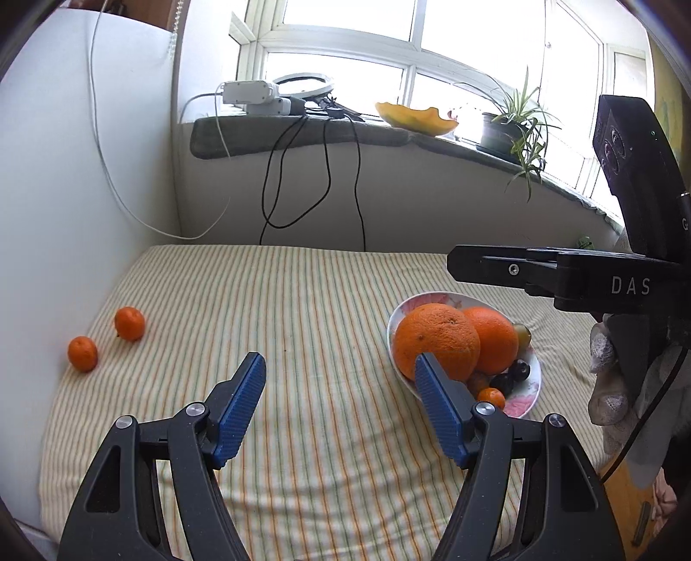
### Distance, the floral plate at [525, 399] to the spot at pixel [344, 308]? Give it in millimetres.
224mm

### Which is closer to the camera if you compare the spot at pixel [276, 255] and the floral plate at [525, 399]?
the floral plate at [525, 399]

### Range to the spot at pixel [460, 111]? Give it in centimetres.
99.1cm

